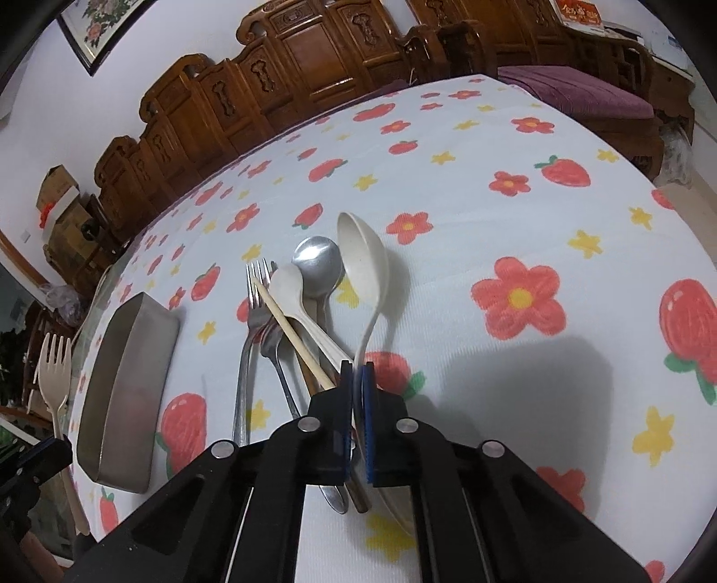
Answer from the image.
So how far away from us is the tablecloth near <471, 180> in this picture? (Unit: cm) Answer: 20.3 cm
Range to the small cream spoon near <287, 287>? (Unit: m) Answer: 0.185 m
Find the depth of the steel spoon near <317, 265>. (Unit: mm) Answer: 188 mm
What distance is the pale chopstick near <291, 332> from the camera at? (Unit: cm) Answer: 16.3 cm
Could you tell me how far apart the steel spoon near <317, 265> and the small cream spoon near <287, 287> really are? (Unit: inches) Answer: 1.0 in
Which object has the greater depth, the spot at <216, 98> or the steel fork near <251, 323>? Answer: the spot at <216, 98>
